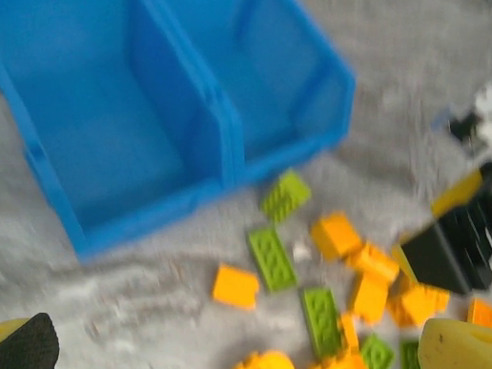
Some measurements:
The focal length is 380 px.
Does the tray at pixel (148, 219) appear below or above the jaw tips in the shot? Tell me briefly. The tray at pixel (148, 219) appears above the jaw tips in the shot.
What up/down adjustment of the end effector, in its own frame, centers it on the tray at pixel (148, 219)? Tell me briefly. Move 0.083 m down.
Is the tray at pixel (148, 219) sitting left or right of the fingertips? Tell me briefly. Left, that's it.
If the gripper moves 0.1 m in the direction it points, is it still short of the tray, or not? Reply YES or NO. YES.
